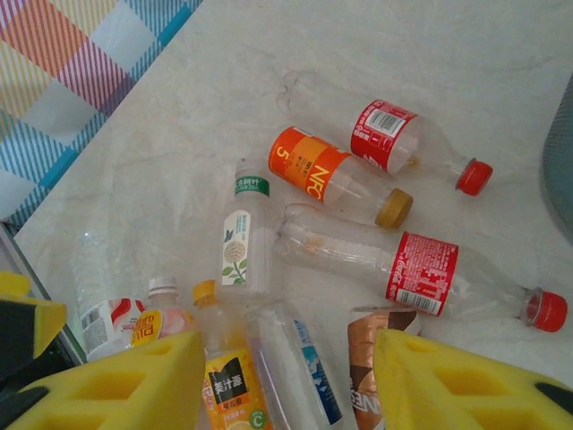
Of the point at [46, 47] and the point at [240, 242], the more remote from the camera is the point at [46, 47].
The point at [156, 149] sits 53.2 centimetres from the camera.
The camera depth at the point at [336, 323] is 34.8 centimetres.
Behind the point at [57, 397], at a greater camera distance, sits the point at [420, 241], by 23.5 centimetres.
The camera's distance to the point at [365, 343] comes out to 27.7 centimetres.
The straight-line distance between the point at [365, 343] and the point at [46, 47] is 62.5 centimetres.
